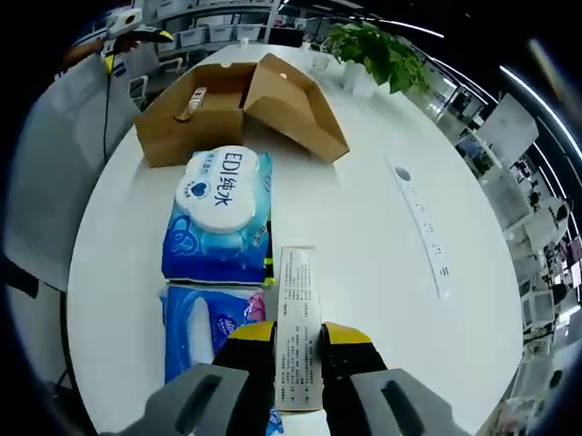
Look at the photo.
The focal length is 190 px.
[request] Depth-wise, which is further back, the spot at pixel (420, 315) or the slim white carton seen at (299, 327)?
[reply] the spot at pixel (420, 315)
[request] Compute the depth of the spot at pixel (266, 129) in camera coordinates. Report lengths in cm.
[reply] approx. 31.1 cm
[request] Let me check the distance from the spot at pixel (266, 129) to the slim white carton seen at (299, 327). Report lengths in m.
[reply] approx. 0.327 m
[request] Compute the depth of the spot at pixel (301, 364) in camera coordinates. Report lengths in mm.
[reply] approx. 88 mm
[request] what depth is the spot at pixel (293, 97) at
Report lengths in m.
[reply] approx. 0.328 m
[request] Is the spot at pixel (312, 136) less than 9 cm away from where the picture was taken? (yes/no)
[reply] no
